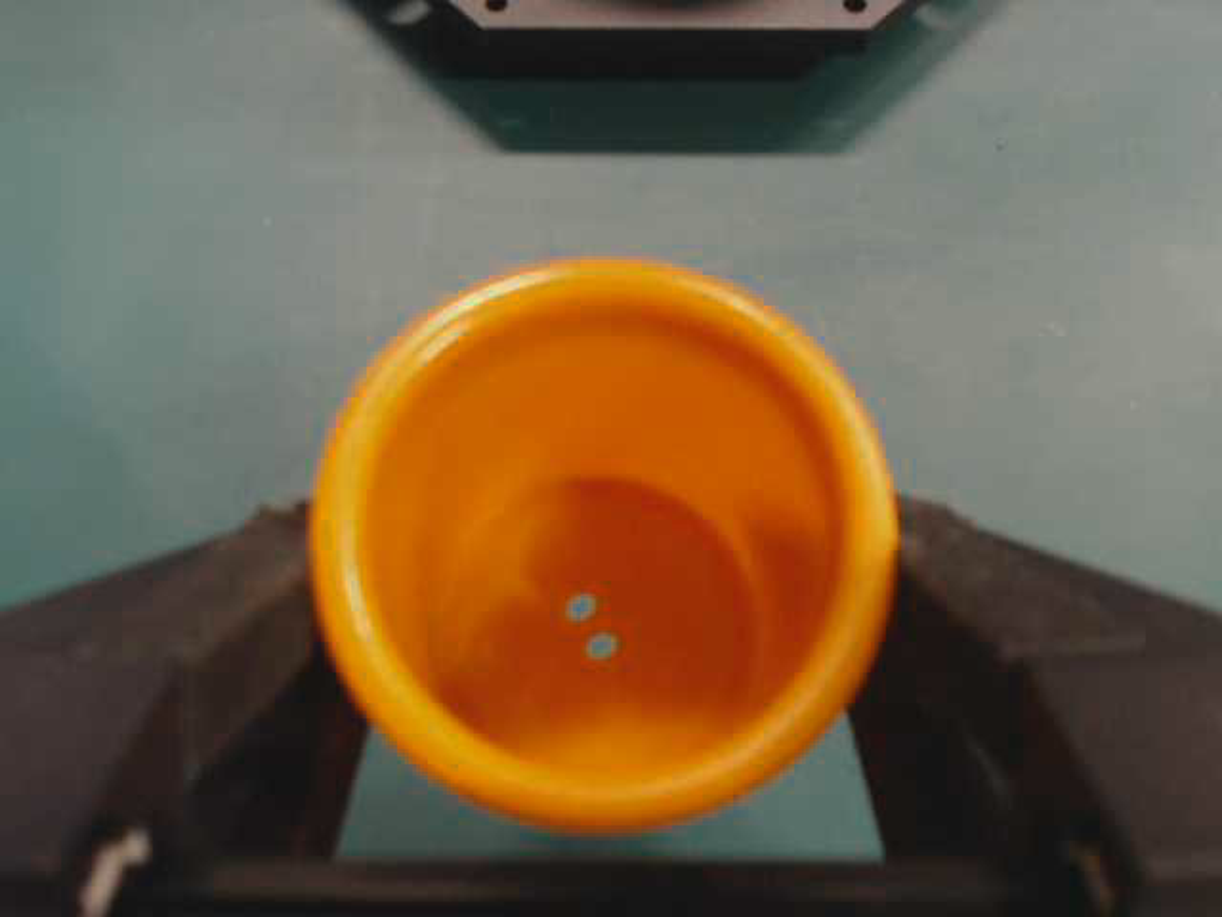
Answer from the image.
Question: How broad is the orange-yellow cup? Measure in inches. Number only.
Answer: 2.2

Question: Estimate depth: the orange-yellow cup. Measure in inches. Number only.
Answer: 6.1

